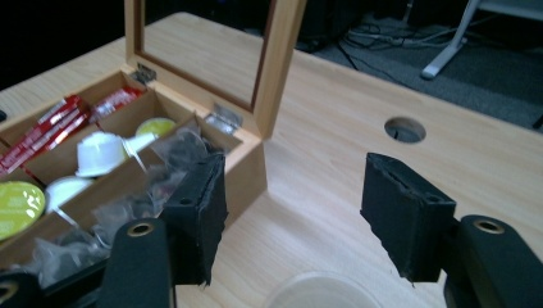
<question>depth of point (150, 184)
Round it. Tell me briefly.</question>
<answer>Maybe 26 cm.</answer>
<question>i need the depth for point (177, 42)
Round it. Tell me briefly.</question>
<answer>32 cm, roughly.</answer>
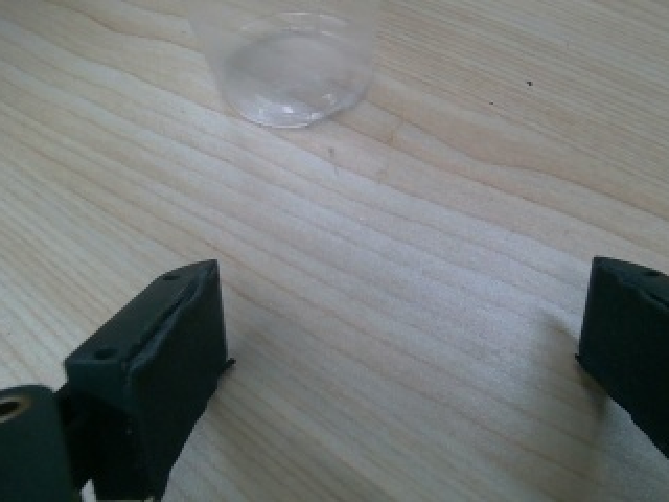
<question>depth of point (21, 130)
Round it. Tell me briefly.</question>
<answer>Maybe 14 cm.</answer>
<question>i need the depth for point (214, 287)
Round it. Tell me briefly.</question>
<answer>8 cm, roughly.</answer>
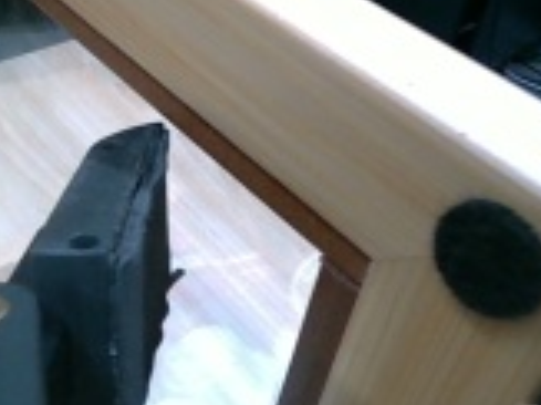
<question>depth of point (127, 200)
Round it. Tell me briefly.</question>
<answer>Maybe 8 cm.</answer>
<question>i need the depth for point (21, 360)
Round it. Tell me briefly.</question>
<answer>6 cm, roughly.</answer>
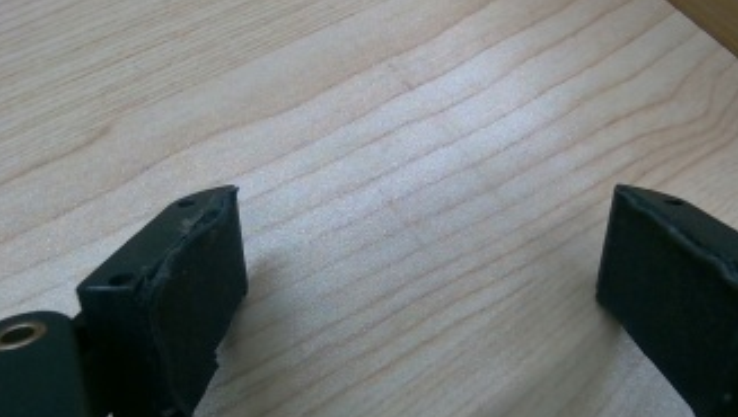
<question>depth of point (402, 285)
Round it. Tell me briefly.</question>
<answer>Maybe 10 cm.</answer>
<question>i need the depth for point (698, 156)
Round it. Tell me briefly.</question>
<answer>11 cm, roughly.</answer>
